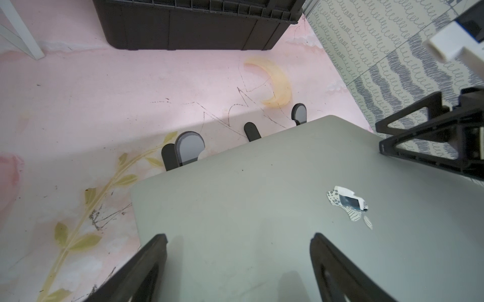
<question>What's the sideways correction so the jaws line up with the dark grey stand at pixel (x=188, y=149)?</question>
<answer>left: 5 cm</answer>
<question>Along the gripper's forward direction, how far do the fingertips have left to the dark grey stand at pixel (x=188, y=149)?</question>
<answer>9 cm</answer>
